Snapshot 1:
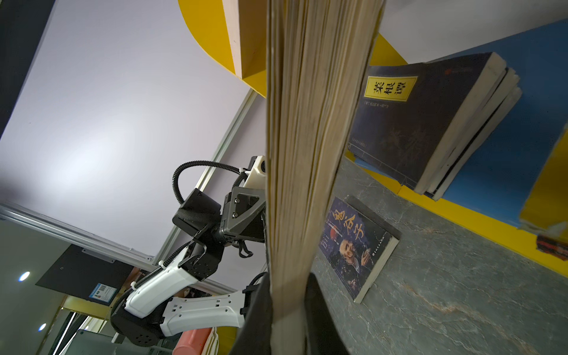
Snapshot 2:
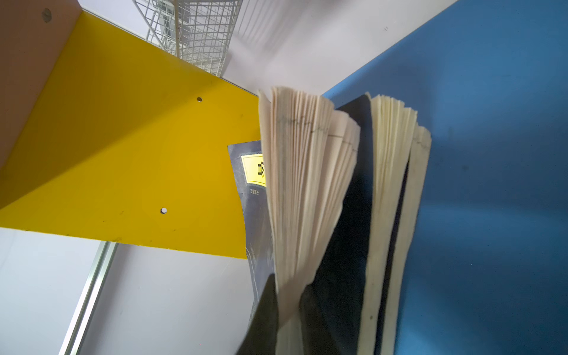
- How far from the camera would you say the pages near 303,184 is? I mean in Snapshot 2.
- 0.078 meters
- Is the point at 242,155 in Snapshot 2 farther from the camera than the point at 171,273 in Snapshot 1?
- Nope
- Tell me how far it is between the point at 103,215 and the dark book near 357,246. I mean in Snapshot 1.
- 0.809 meters
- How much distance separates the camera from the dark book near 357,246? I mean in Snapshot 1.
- 0.456 meters
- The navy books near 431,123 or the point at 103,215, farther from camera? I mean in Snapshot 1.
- The point at 103,215
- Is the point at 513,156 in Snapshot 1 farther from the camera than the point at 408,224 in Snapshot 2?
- Yep
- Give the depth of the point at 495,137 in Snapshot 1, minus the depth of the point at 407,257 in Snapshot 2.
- 0.096 meters
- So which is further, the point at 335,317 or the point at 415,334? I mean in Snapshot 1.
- The point at 335,317
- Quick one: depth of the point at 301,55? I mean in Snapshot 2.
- 0.418 meters
